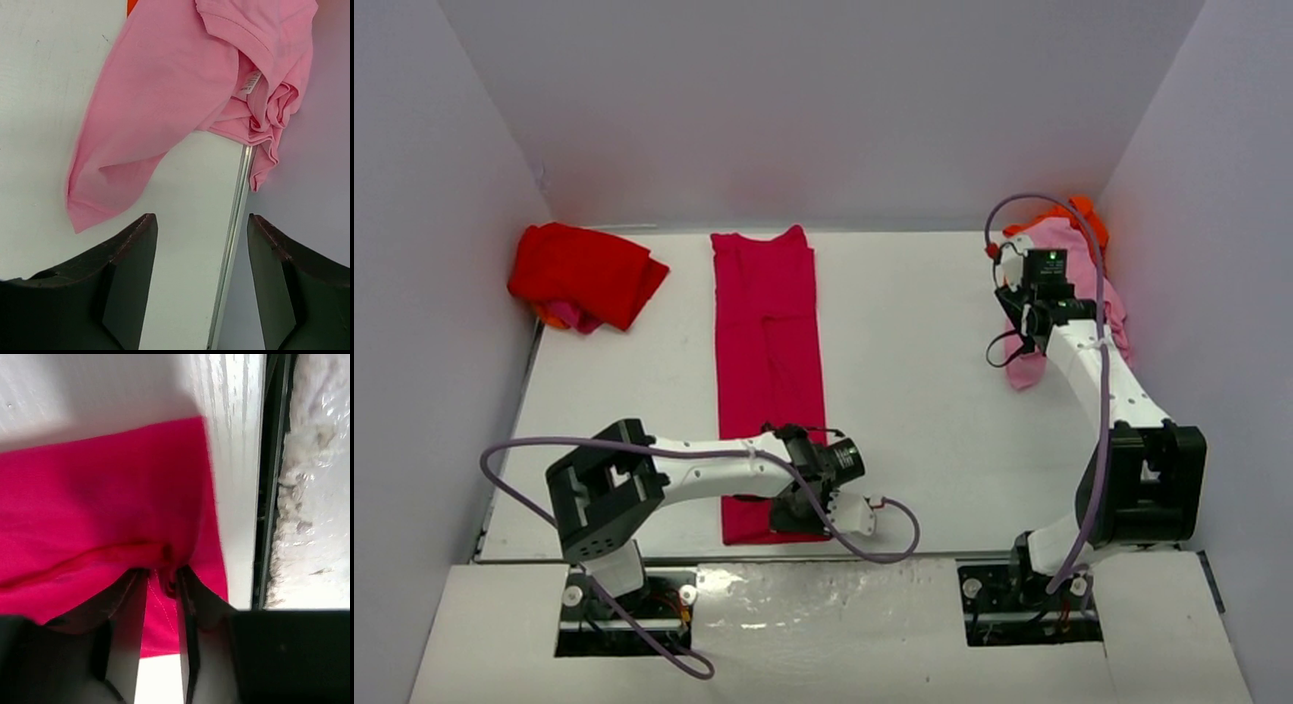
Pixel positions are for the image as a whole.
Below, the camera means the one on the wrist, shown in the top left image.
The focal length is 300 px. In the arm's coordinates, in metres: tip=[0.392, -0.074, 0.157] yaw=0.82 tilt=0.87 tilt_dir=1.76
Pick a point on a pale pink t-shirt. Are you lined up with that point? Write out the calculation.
Pale pink t-shirt: at (181, 90)
Spot straight below the gripper: (116, 181)
Error right in the image: about 0.061 m
Error up in the image: about 0.077 m
Image right, in the arm's axes = (cos(yaw), sin(yaw)) = (cos(0.82), sin(0.82)) = (0.682, 0.731)
Image up, in the arm's axes = (-sin(yaw), cos(yaw)) = (-0.731, 0.682)
Move = error right * image right + error up * image up = 0.061 * (0.682, 0.731) + 0.077 * (-0.731, 0.682) = (-0.015, 0.097) m
New position = tip + move = (0.392, -0.074) + (-0.015, 0.097) = (0.377, 0.023) m
Length of the move = sqrt((-0.015)^2 + 0.097^2) = 0.098 m
Lined up (within 0.02 m)? 0.098 >= 0.02, so no
